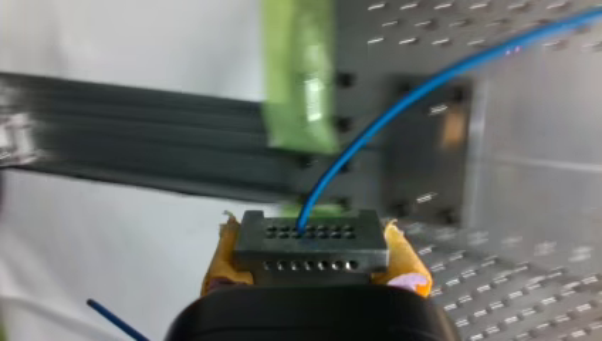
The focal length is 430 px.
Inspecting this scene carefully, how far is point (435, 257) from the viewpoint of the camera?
0.984 feet

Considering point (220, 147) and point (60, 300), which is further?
point (60, 300)

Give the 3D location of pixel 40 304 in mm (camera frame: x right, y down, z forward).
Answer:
(-298, 139, 486)

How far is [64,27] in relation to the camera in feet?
1.166

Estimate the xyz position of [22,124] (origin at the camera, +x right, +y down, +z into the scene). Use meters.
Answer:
(-0.269, -0.056, 0.411)

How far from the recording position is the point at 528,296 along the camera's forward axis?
0.935 ft

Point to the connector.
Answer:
(310,239)

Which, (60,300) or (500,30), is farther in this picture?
(60,300)

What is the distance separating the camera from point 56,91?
38.3 centimetres

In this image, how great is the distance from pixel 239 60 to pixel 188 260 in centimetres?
18.5

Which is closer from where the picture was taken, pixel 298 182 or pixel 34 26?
pixel 298 182

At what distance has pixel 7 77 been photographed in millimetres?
398

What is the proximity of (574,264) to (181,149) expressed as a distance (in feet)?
0.969

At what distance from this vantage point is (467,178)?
0.274 m

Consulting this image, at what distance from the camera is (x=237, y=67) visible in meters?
0.303

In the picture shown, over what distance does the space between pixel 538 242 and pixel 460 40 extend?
0.136 m

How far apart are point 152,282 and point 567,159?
35.5 cm

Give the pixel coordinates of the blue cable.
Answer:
(398,107)

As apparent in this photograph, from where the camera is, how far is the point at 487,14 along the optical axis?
24.6cm
